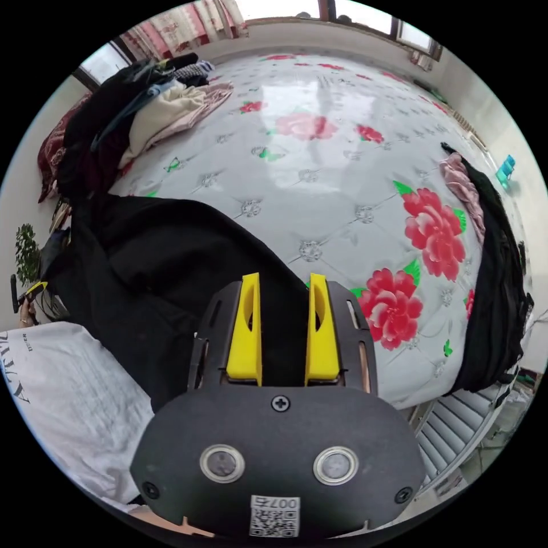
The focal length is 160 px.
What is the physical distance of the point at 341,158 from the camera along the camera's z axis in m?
0.295

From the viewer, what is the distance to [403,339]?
0.806 ft

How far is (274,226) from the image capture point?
0.291 m

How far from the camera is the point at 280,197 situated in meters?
0.296

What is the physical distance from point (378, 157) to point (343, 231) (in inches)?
10.33

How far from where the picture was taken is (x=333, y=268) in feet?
0.898

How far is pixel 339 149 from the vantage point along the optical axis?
0.981 feet

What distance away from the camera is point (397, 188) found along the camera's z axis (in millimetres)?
277

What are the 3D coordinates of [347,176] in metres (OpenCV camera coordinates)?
(0.159, -0.230, 0.289)

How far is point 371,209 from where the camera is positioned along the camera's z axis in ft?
0.910

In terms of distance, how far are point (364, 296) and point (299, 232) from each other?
16.7 cm

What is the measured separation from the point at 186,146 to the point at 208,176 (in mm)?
202

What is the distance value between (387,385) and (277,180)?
484 mm

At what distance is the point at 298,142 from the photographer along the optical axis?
0.309 meters

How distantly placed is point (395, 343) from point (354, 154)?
1.432 ft

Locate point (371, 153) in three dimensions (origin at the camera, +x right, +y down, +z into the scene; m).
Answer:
(0.246, -0.327, 0.292)

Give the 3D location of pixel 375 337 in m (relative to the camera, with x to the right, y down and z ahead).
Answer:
(0.186, 0.106, 0.253)
